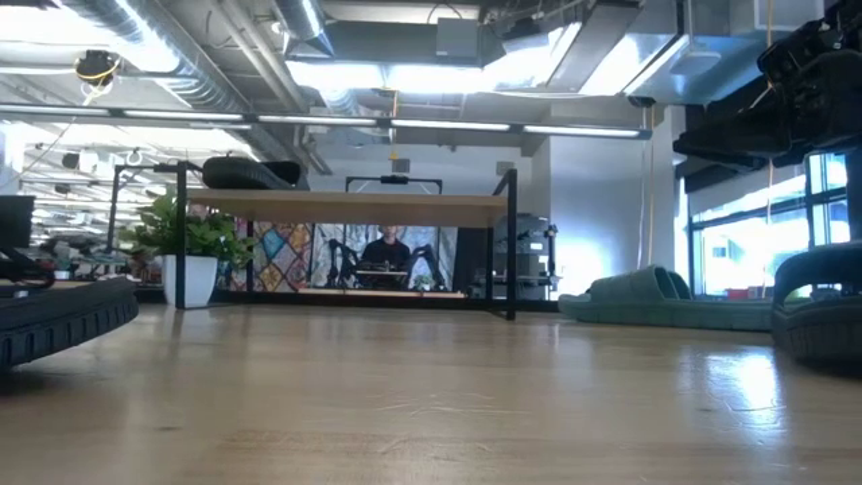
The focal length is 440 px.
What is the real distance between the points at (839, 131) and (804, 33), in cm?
12.0
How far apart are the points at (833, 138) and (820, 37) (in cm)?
10.1
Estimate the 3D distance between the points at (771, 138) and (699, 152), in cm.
6.2
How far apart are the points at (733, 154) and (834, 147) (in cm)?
7.2
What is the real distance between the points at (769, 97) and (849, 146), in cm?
8.5
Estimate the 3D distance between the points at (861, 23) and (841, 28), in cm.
6.1
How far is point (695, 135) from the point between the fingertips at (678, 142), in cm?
2.1
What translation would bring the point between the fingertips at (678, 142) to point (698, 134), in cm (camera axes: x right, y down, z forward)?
0.6, -0.2, -2.2
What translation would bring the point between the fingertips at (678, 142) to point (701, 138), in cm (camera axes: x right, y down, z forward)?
0.8, 0.2, -2.3
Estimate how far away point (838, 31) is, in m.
0.35
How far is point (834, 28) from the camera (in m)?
0.35
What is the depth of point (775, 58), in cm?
40.3
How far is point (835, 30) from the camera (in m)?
0.35
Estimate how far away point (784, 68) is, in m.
0.40
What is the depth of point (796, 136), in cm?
35.5
